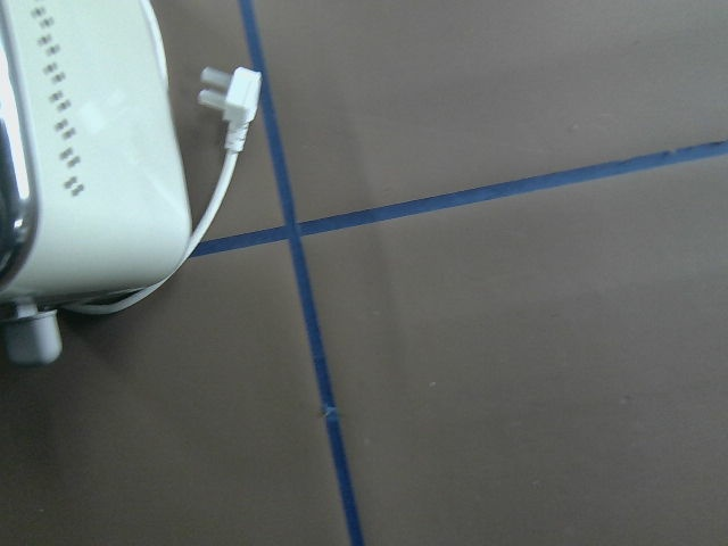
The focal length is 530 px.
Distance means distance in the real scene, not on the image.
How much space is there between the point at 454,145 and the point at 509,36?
0.083m

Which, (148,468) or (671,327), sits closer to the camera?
(671,327)

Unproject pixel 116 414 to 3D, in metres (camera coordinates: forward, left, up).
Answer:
(0.390, 0.183, -0.102)

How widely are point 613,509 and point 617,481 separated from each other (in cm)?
2.0

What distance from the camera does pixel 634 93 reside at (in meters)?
0.361

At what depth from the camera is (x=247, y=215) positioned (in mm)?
380

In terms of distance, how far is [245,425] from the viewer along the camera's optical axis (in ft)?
1.262

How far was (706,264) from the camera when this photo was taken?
1.186 ft

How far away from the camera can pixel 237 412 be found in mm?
385

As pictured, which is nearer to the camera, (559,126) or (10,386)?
(559,126)

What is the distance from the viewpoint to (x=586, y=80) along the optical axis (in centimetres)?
36.3

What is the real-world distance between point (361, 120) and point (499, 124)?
0.317 ft

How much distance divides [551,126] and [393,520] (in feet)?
0.982

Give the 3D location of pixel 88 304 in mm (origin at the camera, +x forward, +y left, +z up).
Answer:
(388, 203, -21)

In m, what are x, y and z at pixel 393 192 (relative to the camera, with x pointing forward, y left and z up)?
(0.373, -0.020, 0.059)

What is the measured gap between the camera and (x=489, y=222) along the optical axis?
0.370 metres

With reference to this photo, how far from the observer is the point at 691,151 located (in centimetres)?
36.0

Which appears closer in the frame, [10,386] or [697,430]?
[697,430]

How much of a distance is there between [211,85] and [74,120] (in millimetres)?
143

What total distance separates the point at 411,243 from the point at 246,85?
0.508ft

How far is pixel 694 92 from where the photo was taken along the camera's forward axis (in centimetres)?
35.8
